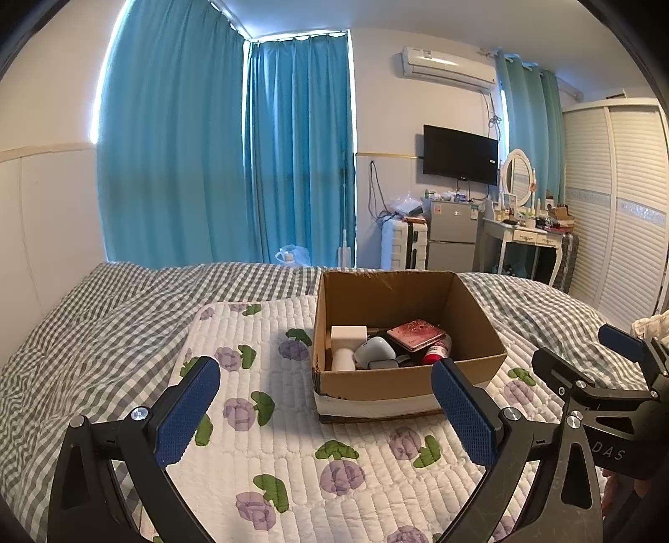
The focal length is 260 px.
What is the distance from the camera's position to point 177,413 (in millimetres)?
65

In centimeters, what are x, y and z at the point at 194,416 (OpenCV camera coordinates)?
(-4.7, 4.7, 7.6)

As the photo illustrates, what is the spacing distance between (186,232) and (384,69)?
6.876 feet

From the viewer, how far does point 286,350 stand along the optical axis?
38.6 centimetres

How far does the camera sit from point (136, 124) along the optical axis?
0.742 meters

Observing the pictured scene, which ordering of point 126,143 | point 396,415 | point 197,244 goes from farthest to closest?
point 197,244 > point 126,143 > point 396,415

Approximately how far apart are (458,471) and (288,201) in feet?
7.434

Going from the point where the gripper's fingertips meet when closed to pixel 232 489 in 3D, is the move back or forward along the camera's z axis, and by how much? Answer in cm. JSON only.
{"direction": "forward", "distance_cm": 4.6}

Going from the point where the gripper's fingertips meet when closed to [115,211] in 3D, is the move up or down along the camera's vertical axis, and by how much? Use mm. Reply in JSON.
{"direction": "up", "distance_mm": 333}

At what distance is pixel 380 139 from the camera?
6.191 feet

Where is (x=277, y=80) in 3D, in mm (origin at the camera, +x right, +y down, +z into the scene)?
(-435, -1875, 1766)

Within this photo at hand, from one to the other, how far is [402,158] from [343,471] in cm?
220.1

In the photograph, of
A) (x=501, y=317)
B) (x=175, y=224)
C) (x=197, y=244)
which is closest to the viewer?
(x=501, y=317)

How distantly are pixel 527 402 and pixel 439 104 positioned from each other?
2.363m

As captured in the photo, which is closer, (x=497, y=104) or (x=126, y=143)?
(x=126, y=143)

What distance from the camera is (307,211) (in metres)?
2.217

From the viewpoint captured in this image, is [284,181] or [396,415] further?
[284,181]

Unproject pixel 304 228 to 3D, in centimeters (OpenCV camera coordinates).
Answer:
(-18.4, -51.1, 227.5)

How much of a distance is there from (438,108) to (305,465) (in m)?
2.480

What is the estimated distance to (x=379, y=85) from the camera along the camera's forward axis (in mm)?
1698

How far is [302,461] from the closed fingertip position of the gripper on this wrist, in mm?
188

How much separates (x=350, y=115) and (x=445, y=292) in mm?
2062

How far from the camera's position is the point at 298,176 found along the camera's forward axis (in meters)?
2.104

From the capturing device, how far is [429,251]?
1.779 metres

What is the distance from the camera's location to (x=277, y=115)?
1903 mm

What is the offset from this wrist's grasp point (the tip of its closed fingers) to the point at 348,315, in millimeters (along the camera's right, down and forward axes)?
(39, 14, 288)

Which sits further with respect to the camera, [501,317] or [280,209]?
[280,209]
